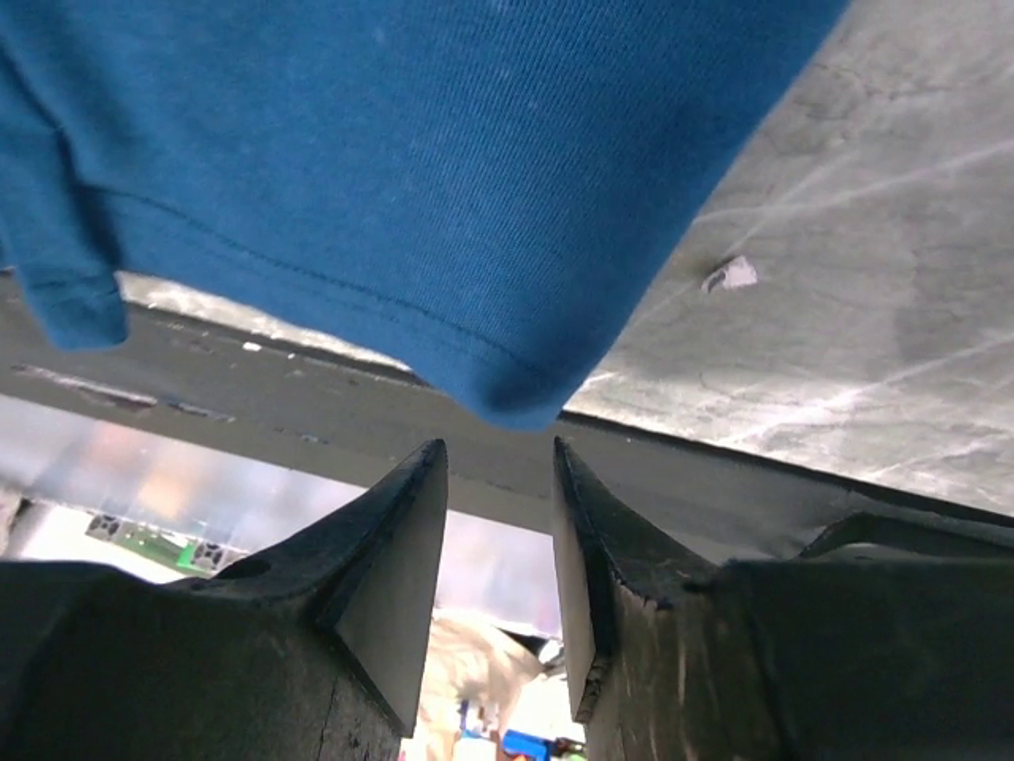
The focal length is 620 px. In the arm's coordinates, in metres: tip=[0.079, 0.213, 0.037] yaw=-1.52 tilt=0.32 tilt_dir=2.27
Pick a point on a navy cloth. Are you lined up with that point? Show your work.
Navy cloth: pixel (455, 189)
Going straight down, the gripper lands at: (511, 409)
Error right in the picture ≈ -0.011 m
Error up in the picture ≈ 0.062 m
Picture right, in the arm's axes = (cos(yaw), sin(yaw)) = (cos(-1.52), sin(-1.52)) = (0.051, -0.999)
Picture up, in the arm's axes = (-sin(yaw), cos(yaw)) = (0.999, 0.051)
Move = error right × picture right + error up × picture up = -0.011 × (0.051, -0.999) + 0.062 × (0.999, 0.051) = (0.061, 0.014) m
New position = tip + move = (0.079, 0.213) + (0.061, 0.014) = (0.140, 0.227) m
Length of the move = √(0.061² + 0.014²) = 0.063 m
Lined up (within 0.02 m)? 0.063 ≥ 0.02, so no
